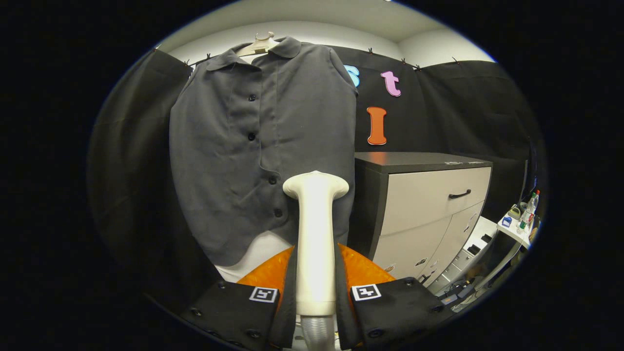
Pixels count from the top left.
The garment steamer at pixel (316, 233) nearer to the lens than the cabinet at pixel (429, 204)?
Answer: yes
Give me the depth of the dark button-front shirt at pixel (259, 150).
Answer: 11.8 in
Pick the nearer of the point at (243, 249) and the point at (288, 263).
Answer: the point at (288, 263)
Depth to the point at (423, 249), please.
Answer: 16.5 in
